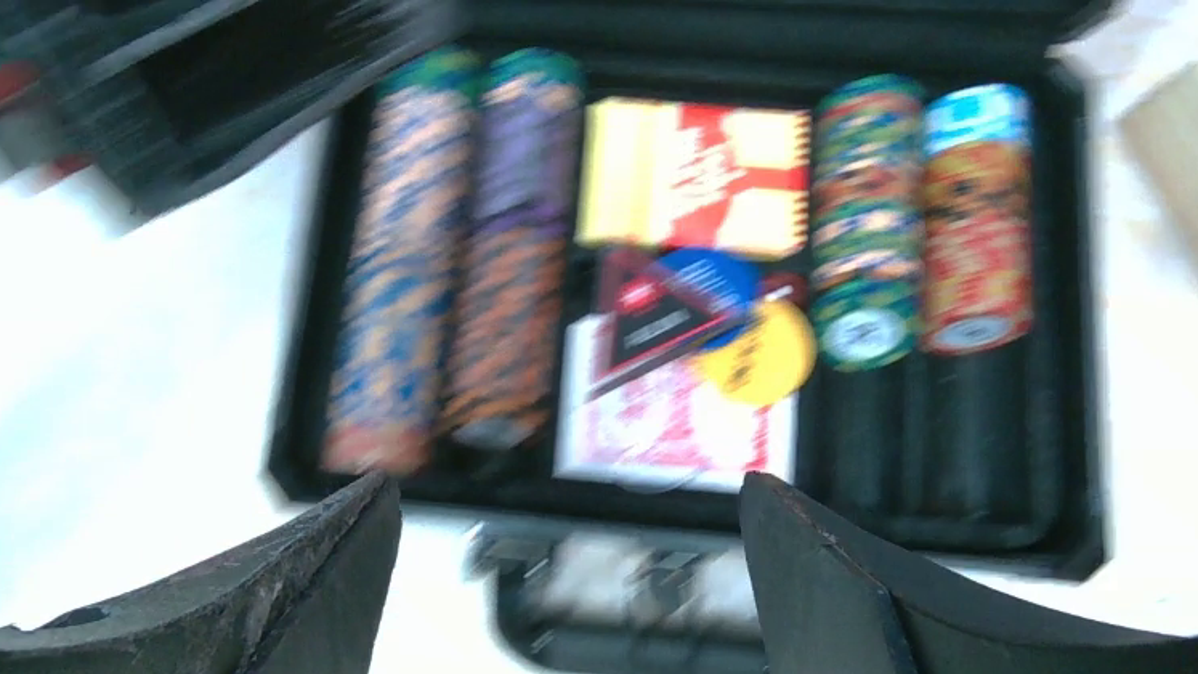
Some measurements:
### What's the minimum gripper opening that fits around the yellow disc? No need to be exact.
Approximately 0.03 meters.

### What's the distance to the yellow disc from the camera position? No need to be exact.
Approximately 0.29 meters.

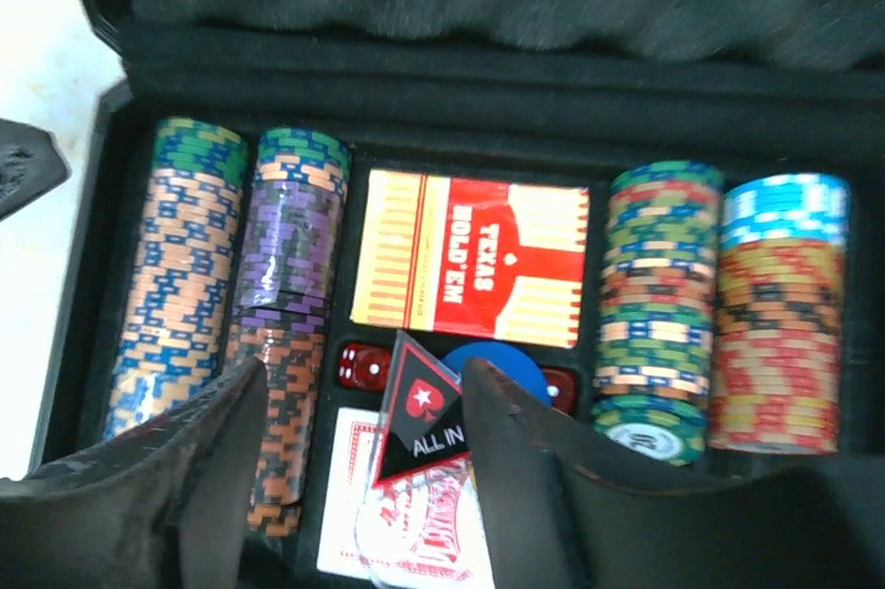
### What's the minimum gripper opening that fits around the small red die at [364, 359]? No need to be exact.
Approximately 0.02 meters.

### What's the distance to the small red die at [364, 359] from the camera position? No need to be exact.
Approximately 0.22 meters.

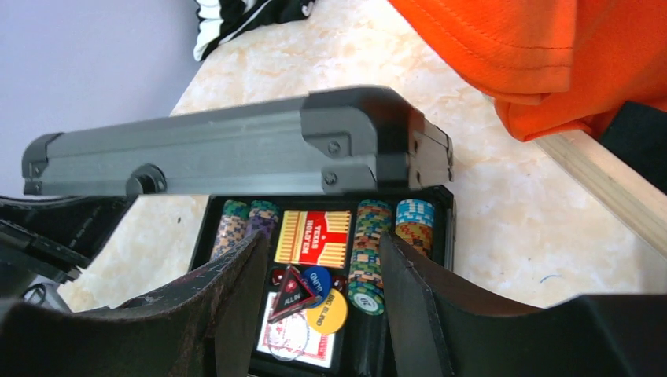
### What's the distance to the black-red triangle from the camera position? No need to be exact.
Approximately 0.37 meters.

